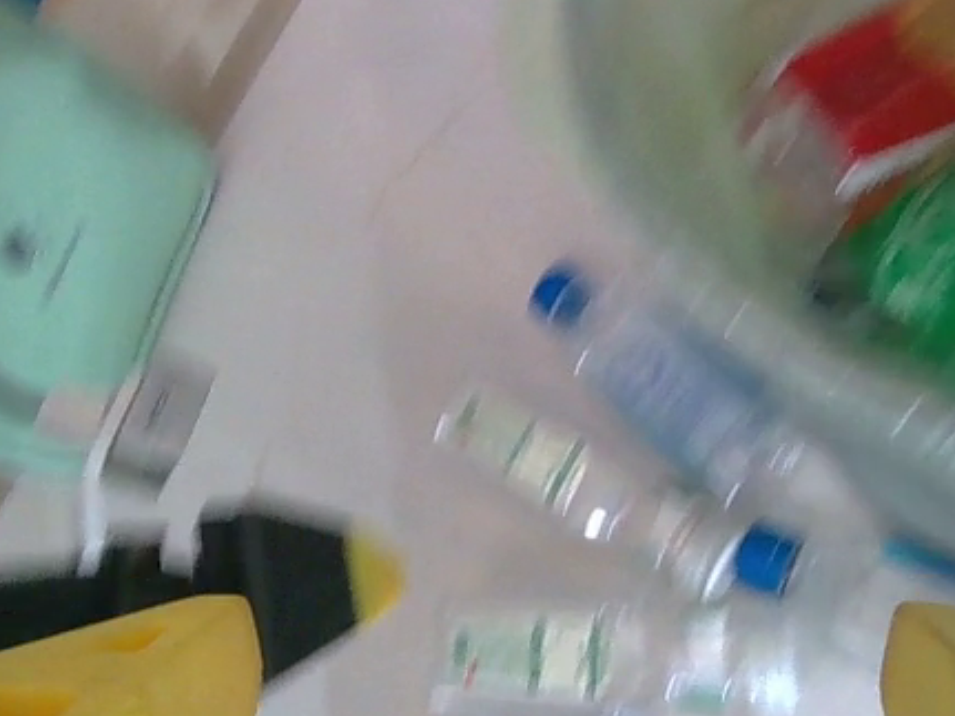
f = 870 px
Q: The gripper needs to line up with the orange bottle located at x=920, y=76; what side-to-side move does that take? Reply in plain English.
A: Approximately 4.4 inches to the right.
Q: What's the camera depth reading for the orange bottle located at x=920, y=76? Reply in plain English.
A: Maybe 10.8 inches.
